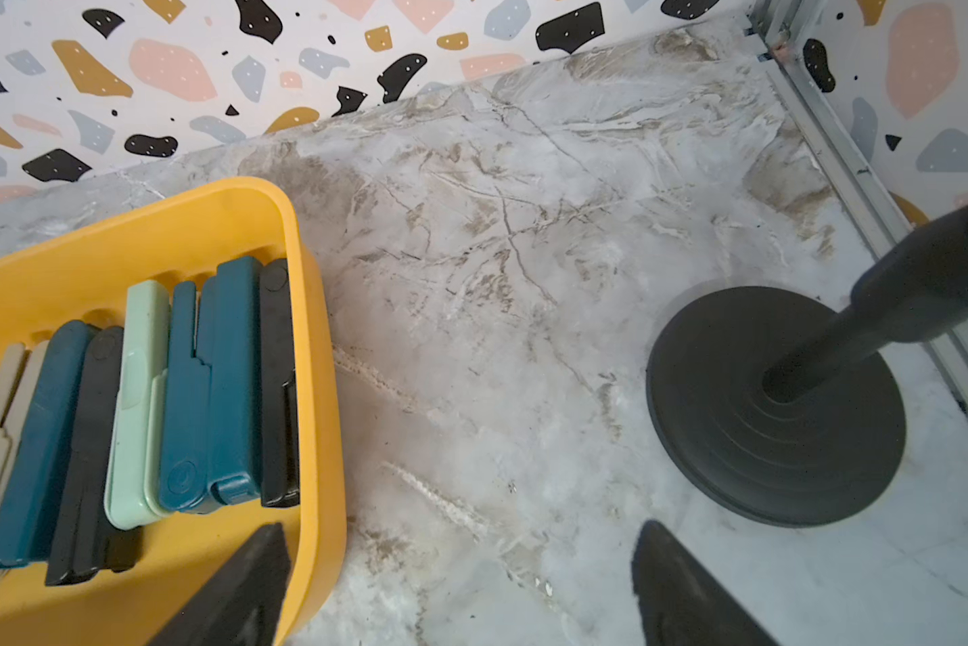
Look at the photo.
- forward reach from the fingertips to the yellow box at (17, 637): 8.4 centimeters
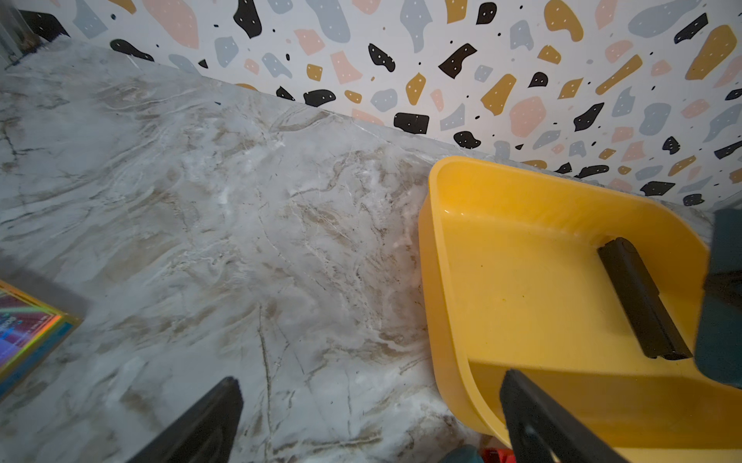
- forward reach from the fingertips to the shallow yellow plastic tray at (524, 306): 15.7 centimeters
